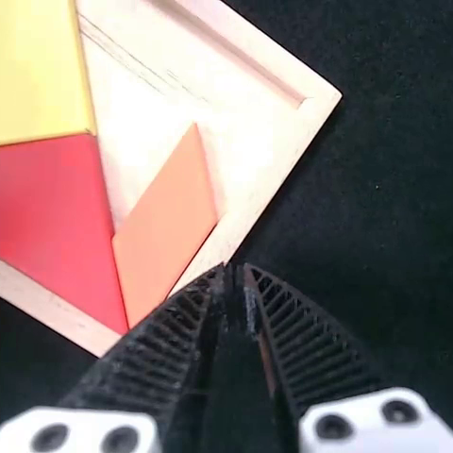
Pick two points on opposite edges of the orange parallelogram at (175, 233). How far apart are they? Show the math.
Physical size ≈ 2.7 cm
Edges: (135, 206), (198, 249)
Size in pixels = √((198 - 135)² + (249 - 206)²) = 76 px
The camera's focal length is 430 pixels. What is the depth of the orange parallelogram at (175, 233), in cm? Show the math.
Distance from the camera = focal length · physical size / size in pixels = 430 · 2.7 / 76 = 15.3 cm
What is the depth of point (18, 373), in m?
0.149
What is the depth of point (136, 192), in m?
0.154
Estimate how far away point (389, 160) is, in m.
0.167
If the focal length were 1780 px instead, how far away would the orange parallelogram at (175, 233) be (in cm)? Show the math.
Distance from the camera = focal length · physical size / size in pixels = 1780 · 2.7 / 76 = 63.2 cm
